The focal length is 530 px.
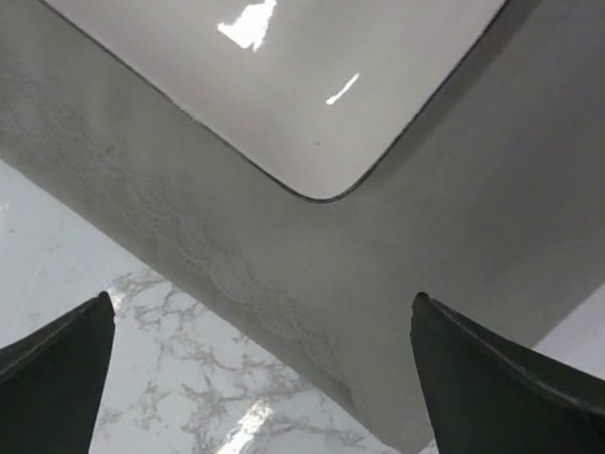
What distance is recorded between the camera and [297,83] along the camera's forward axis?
247 millimetres

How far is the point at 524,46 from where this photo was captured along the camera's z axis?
23.3 centimetres

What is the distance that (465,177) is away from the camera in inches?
9.97

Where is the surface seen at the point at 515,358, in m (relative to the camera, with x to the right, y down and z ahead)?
(0.040, 0.025, 0.100)

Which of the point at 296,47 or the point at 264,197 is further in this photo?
the point at 264,197

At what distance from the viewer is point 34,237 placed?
1.110 feet

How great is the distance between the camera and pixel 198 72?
253 mm

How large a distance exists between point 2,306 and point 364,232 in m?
0.272

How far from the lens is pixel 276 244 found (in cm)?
28.4

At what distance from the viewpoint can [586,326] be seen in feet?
0.868

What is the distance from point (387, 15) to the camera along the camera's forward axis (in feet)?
0.755

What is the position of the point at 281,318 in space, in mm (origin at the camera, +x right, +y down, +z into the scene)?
(-12, 51, 294)

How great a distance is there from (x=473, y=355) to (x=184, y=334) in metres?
0.252

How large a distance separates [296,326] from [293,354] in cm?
1.7

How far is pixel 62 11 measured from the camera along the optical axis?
25.2 cm

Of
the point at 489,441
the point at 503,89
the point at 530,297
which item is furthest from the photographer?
the point at 530,297

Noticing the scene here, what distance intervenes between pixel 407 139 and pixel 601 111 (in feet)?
0.268

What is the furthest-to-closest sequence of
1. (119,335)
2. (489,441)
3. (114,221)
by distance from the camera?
(119,335) > (114,221) > (489,441)

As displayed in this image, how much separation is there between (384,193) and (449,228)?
0.035 metres

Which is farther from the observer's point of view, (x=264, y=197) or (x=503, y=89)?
(x=264, y=197)

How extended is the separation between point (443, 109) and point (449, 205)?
1.81 inches

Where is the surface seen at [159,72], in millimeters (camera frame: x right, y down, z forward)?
(-70, -75, 254)

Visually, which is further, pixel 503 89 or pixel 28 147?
pixel 28 147
